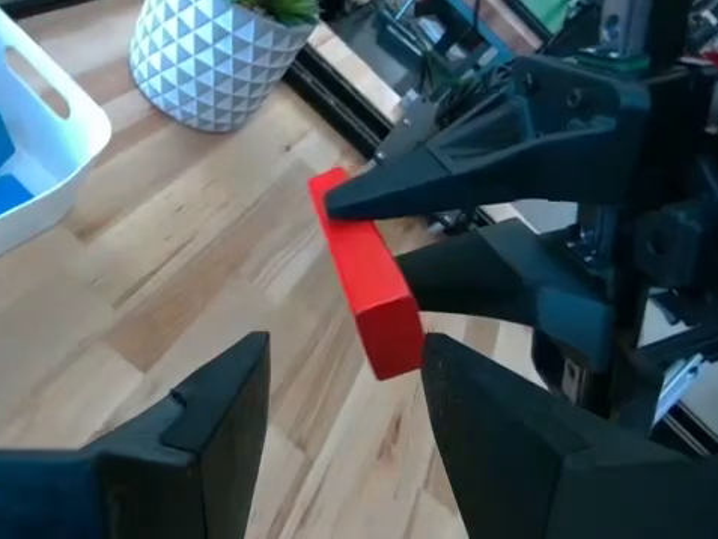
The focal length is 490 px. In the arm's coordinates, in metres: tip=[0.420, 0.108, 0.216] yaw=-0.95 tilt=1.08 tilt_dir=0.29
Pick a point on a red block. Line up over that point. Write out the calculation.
Red block: pixel (383, 303)
Going straight down, the gripper lands at: (114, 520)
Gap right in the picture ≈ 0.004 m
Gap up in the picture ≈ 0.012 m
Picture right, in the arm's axes = (cos(yaw), sin(yaw)) = (cos(-0.95), sin(-0.95)) = (0.582, -0.813)
Picture up, in the arm's axes = (-sin(yaw), cos(yaw)) = (0.813, 0.582)
Move = gap right × picture right + gap up × picture up = 0.004 × (0.582, -0.813) + 0.012 × (0.813, 0.582) = (0.012, 0.004) m
Target = tip + move = (0.420, 0.108) + (0.012, 0.004) = (0.432, 0.112) m
Distance to move = √(0.012² + 0.004²) = 0.013 m
Already lined up (within 0.02 m)? 0.013 < 0.02, so yes
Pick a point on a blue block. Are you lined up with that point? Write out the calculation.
Blue block: pixel (3, 193)
Going straight down, the gripper lands at: (114, 520)
Gap right in the picture ≈ -0.114 m
Gap up in the picture ≈ 0.165 m
Picture right, in the arm's axes = (cos(yaw), sin(yaw)) = (cos(-0.95), sin(-0.95)) = (0.582, -0.813)
Picture up, in the arm's axes = (-sin(yaw), cos(yaw)) = (0.813, 0.582)
Move = gap right × picture right + gap up × picture up = -0.114 × (0.582, -0.813) + 0.165 × (0.813, 0.582) = (0.068, 0.189) m
Target = tip + move = (0.420, 0.108) + (0.068, 0.189) = (0.488, 0.297) m
Distance to move = √(0.068² + 0.189²) = 0.201 m
Lined up (within 0.02 m)? 0.201 ≥ 0.02, so no
